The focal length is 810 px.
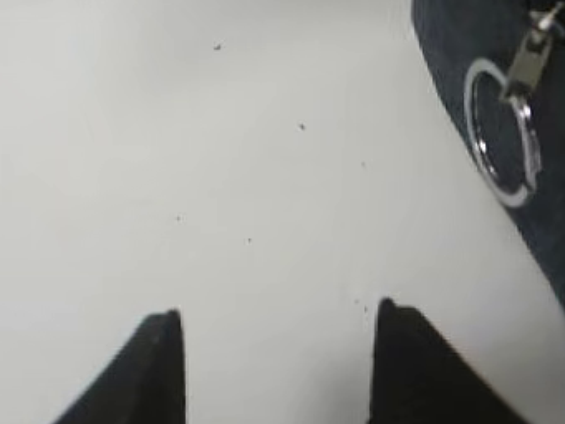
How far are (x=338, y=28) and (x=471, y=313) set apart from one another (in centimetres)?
9.8

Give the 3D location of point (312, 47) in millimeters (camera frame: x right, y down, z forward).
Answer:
(9, -51, 251)

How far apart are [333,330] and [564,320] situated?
60 mm

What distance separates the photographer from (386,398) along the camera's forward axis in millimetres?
109

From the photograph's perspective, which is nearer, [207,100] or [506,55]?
[506,55]

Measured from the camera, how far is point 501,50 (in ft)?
0.498

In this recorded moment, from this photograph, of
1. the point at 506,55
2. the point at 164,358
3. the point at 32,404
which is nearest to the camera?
the point at 164,358

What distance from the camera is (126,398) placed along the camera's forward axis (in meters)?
0.091

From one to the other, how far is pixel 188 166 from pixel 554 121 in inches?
4.66

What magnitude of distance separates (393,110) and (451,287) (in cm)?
5.6

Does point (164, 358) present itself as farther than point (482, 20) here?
No

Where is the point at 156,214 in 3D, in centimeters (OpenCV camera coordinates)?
(-3.6, 0.1, 23.2)

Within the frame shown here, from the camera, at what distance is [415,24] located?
0.231 meters

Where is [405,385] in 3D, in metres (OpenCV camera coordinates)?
(0.014, 0.020, 0.096)

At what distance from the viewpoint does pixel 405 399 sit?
9.7 centimetres

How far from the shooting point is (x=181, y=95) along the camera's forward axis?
0.248 m

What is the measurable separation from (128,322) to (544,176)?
11.6cm

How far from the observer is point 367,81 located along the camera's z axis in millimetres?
244

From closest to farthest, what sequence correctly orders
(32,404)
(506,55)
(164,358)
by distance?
1. (164,358)
2. (506,55)
3. (32,404)

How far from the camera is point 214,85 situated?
24.8 centimetres

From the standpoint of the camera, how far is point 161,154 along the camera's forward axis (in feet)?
0.787
